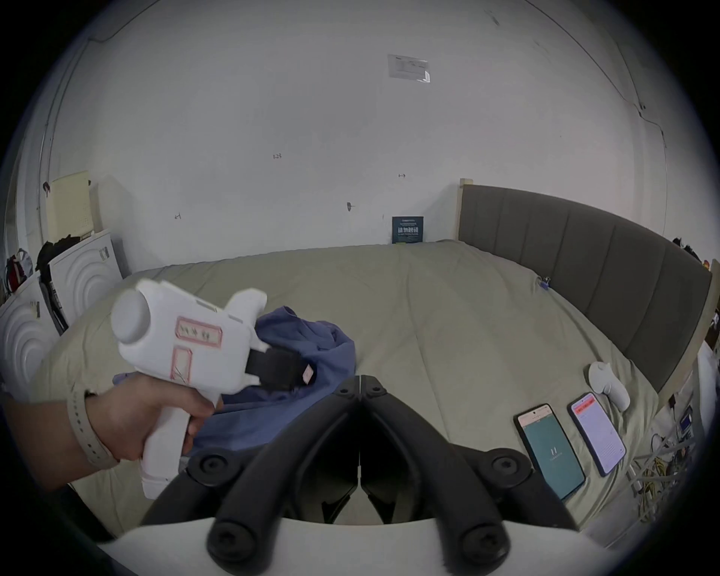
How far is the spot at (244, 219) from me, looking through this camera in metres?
0.953 metres.

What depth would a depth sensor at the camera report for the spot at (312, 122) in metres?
0.790 metres.

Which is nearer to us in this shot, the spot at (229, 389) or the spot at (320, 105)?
The spot at (229, 389).

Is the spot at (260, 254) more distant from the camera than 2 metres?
No.

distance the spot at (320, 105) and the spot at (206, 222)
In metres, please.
0.842 metres.

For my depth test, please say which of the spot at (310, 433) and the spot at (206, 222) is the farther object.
The spot at (206, 222).

